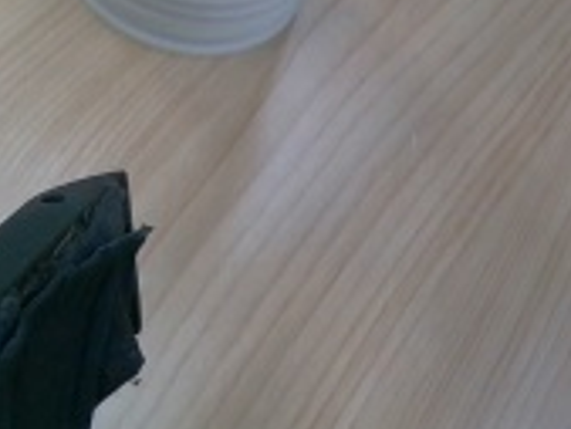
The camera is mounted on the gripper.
In camera coordinates, the surface at (79, 170) has a depth of 19 cm.
The camera is separated from the surface at (454, 373) by 19 cm.
The distance from the camera to the surface at (481, 109) is 23 cm.
Along the camera's viewing axis, the surface at (369, 173) is 21 cm out.
Measured from the camera, the surface at (28, 62) is 20 cm away.
